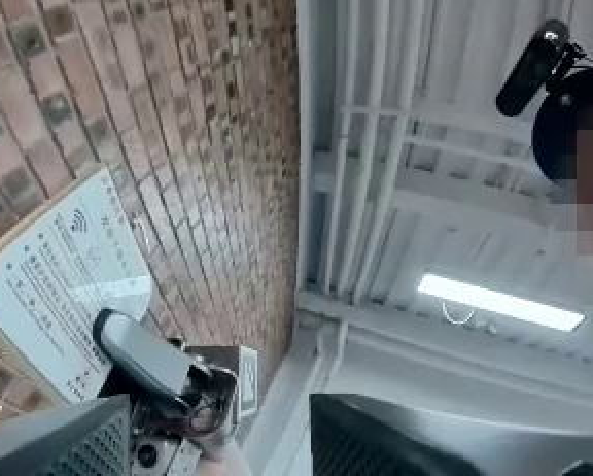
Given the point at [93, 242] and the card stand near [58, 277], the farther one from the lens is the point at [93, 242].
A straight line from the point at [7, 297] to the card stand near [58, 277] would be 1.2 inches long.
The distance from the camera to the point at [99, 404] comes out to 2.8 inches.
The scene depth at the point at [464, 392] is 115.4 inches.
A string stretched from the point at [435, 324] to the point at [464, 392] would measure 31.3 inches.
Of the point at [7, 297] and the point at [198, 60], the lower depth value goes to the point at [7, 297].
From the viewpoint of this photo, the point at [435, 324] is 119.1 inches away.
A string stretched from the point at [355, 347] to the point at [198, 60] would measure 121.8 inches.
